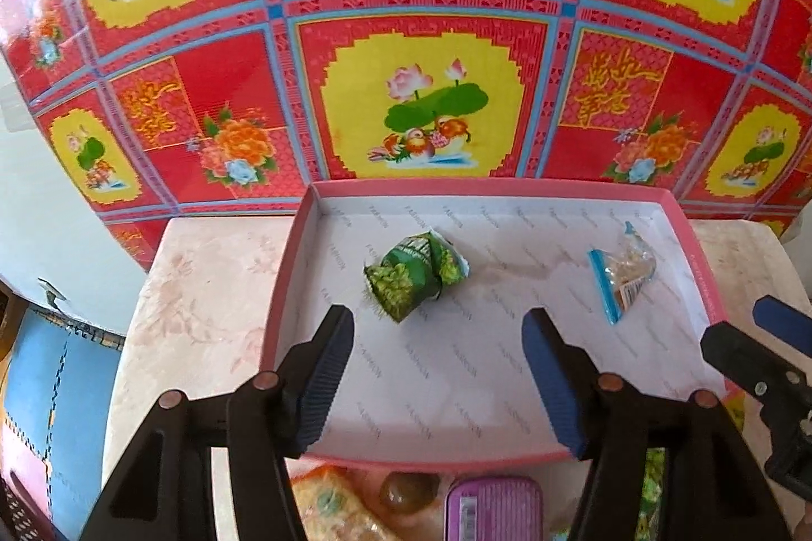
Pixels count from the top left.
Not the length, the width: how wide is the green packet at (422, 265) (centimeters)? about 5.3 centimeters
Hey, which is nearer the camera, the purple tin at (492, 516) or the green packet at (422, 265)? the purple tin
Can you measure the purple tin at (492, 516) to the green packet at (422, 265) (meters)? about 0.138 meters
